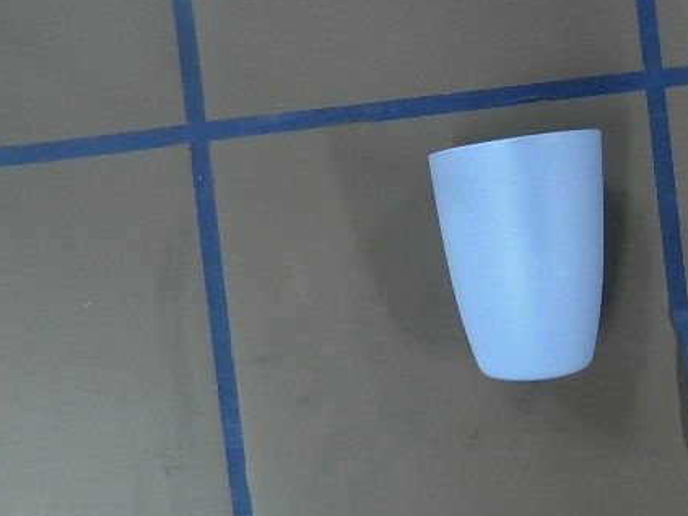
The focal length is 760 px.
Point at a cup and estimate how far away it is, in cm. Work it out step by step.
Position in the image: (521, 253)
Opposite edges: (513, 137), (550, 378)
Apparent span = √((550 - 513)² + (378 - 137)²) = 244 px
Actual span ≈ 10.6 cm
Distance = focal length · actual span / apparent span = 760 · 10.6 / 244 = 33.0 cm
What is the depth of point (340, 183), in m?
0.386
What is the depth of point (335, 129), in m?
0.384
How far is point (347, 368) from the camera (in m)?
0.390
